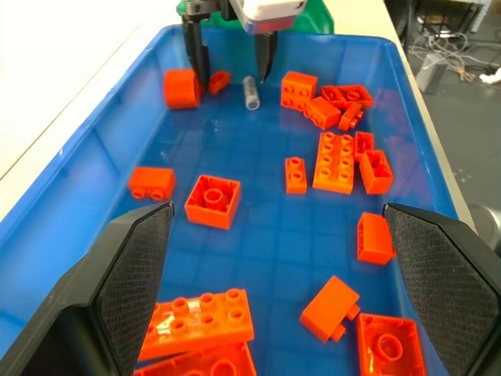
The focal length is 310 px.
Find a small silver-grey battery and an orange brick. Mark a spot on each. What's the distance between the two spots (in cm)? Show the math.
Small silver-grey battery: at (251, 94), depth: about 31.0 cm
Orange brick: at (211, 320), depth: about 16.1 cm
Difference across the image: about 16.6 cm
Depth difference = 31.0 - 16.1 = 14.9 cm
Total distance = sqrt(difference across the image^2 + depth difference^2) = sqrt(16.6^2 + 14.9^2) = 22.3 cm
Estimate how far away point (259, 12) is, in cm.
19.6
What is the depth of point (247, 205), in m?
0.232
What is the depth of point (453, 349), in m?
0.067
